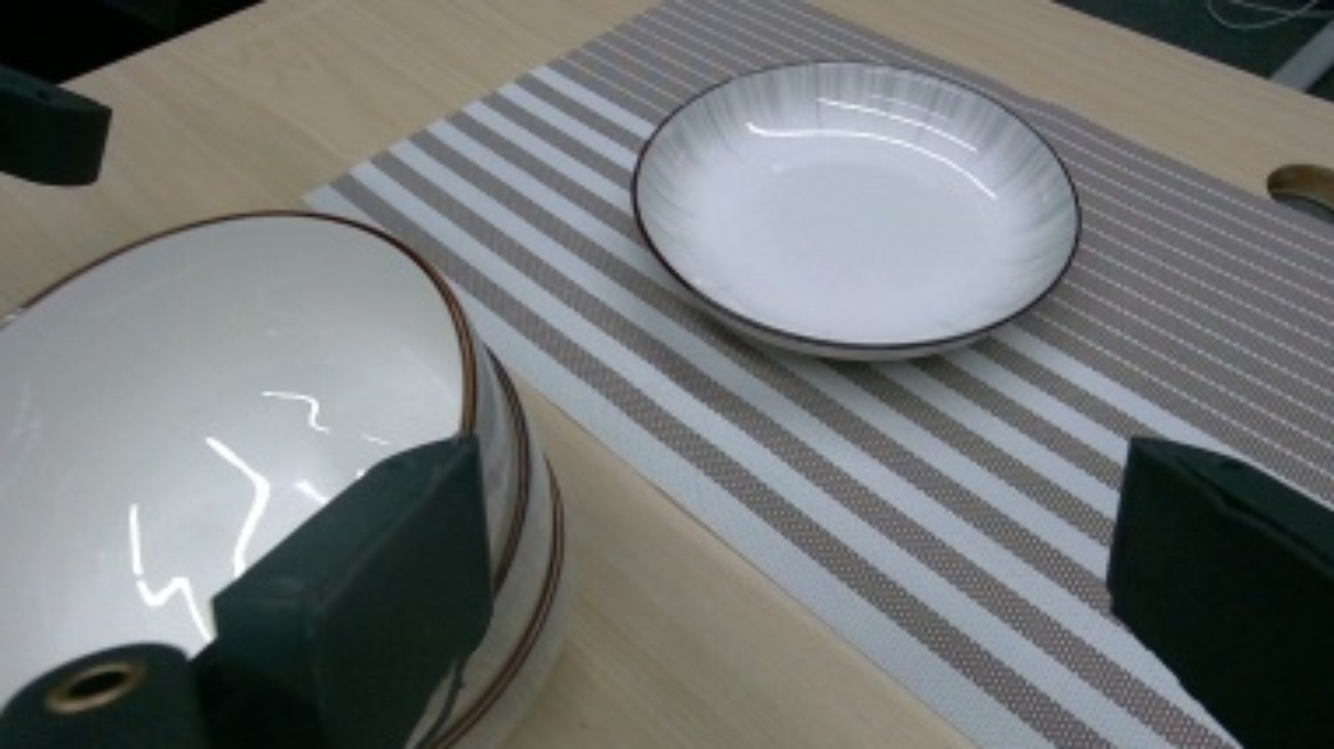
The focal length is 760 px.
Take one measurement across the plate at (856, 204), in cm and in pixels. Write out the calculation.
Physical size ≈ 17.9 cm
Edges: (635, 211), (1076, 211)
Size in pixels = 1076 − 635 = 441 px
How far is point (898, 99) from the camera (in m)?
0.365
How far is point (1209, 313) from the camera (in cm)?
31.6
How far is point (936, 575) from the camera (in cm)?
24.9
